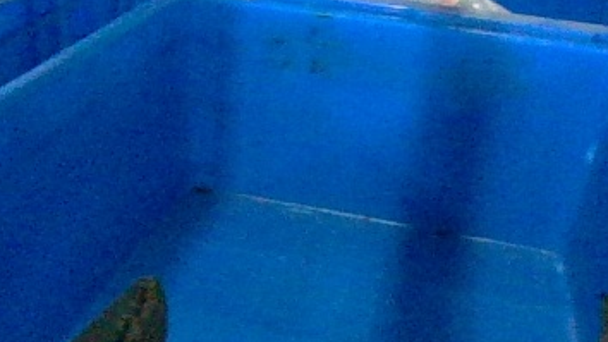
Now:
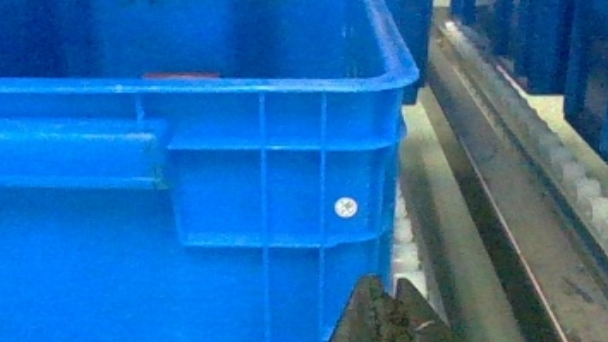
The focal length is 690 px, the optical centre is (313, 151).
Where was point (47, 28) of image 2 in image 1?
[170, 92]
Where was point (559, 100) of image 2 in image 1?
out of view
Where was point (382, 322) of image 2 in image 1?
on the gripper
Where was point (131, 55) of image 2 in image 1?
[277, 134]
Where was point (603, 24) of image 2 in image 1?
out of view
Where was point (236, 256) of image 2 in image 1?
out of view
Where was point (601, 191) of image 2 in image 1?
out of view
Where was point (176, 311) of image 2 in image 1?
out of view
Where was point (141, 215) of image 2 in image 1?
out of view
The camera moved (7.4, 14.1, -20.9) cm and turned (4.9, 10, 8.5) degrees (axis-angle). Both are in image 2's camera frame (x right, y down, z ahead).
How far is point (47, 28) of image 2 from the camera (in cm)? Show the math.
In image 1: (170, 92)
Lens distortion: small
Corrected for the turn = (170, 92) rotated by (-4.9, -10, -8.5) degrees = (36, 182)
Parallax in y = 182 - 28 = 154 px
Pixels from centre = 182 - 151 = 31 px
Depth = (focal length * move down - pixels from centre * move ahead) / parallax = (690 * 14.1 - 31 * (-20.9)) / 154 = (9729 - (-647.9)) / 154 = 10376.9 / 154 = 67.4 cm
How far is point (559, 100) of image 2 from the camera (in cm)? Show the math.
In image 1: out of view, so can't triangulate
Depth ~ 83.6 cm
